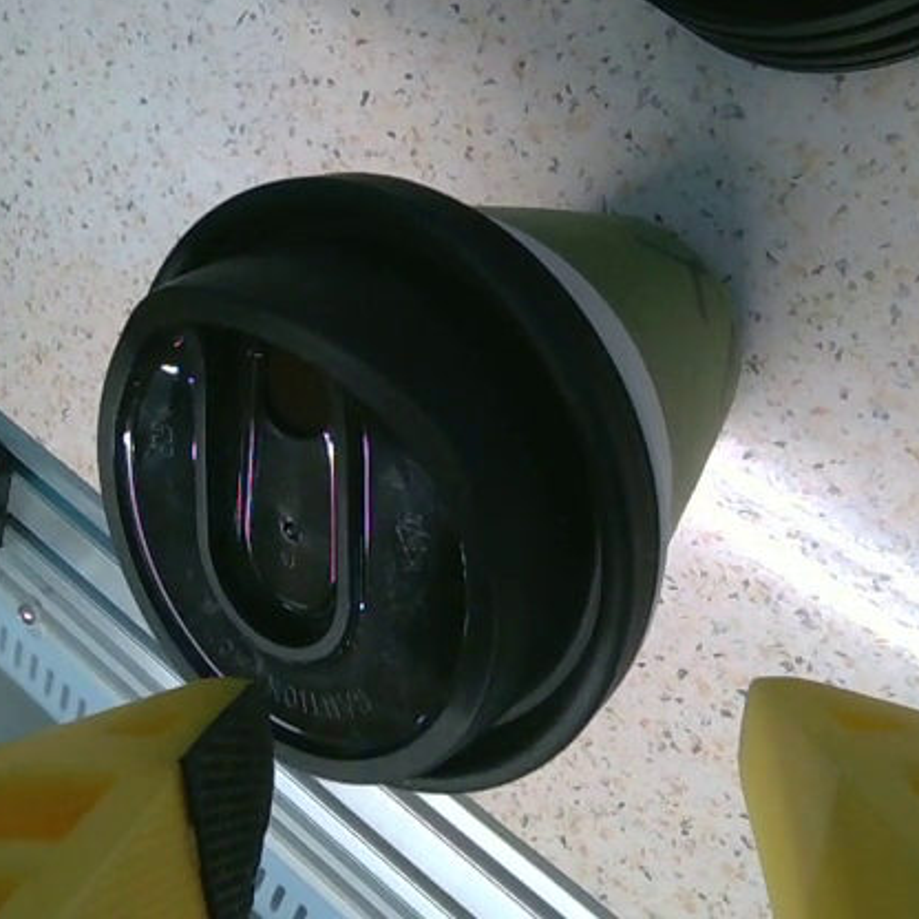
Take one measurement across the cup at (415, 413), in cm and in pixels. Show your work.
True size ≈ 7.9 cm
Edges: (354, 781), (451, 197)
Size in pixels = √((451 - 354)² + (781 - 197)²) = 592 px
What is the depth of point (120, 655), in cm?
35.9
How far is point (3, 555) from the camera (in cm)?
38.5
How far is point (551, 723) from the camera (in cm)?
10.7
